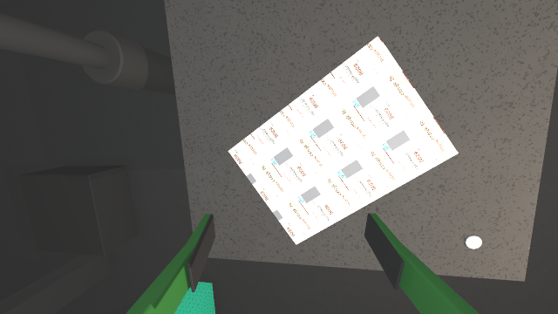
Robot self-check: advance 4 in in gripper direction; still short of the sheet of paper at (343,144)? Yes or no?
yes
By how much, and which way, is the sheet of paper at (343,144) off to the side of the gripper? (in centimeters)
About 9.9 cm right, I think.
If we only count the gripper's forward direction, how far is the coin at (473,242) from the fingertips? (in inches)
Roughly 6.0 in ahead of the tips.
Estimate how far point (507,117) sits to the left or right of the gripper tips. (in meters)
0.316 m right, more or less.
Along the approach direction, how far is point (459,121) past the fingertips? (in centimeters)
About 19.2 cm.
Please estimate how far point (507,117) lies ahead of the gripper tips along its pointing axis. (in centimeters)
Roughly 18.2 cm ahead of the tips.
